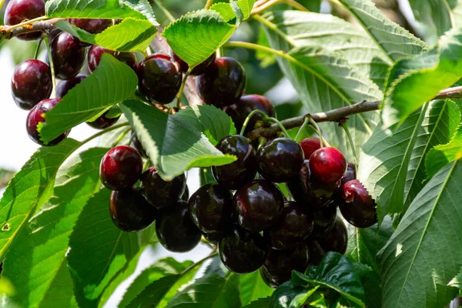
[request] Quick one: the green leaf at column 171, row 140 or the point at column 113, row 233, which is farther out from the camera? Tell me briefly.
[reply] The point at column 113, row 233 is deeper.
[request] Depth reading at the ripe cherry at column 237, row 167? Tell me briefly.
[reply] The depth is 17.9 in.
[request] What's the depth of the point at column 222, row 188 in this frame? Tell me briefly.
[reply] About 18.5 in from the camera.
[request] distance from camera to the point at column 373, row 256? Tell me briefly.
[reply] Around 19.8 in.
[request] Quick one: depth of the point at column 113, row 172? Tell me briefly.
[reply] Roughly 18.9 in.
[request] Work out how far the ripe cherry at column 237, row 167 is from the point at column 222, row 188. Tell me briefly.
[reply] They're about 0.7 in apart.
